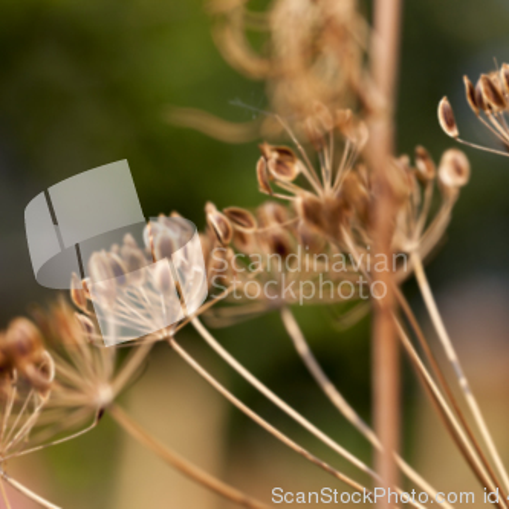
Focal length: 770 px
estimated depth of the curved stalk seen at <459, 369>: 3.5 inches
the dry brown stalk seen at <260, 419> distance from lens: 3.3 inches
